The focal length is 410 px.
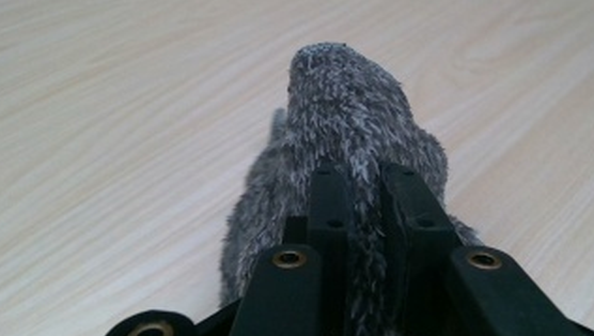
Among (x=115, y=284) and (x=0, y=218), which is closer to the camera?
(x=115, y=284)

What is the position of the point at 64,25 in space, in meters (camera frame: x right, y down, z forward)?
(-0.178, -0.110, 0.328)

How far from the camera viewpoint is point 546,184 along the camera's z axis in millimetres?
224

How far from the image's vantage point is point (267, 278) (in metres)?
0.068

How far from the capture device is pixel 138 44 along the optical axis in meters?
0.312

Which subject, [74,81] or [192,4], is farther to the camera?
[192,4]

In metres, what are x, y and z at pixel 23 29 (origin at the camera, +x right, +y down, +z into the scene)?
(-0.208, -0.106, 0.326)

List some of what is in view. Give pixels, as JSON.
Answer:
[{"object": "fuzzy grey cloth", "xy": [348, 130]}]

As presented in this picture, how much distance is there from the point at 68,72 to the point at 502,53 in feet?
1.030

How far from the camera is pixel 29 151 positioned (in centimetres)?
25.1

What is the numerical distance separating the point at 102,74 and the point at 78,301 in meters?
0.164

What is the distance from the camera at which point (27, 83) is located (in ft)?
0.943

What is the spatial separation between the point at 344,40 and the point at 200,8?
0.123 metres

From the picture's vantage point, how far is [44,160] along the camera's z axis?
0.808 feet

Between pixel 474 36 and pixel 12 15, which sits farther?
pixel 12 15

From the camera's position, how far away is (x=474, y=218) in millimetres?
213

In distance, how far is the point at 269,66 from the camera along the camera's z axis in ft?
0.963

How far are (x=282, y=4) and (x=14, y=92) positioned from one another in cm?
20.4
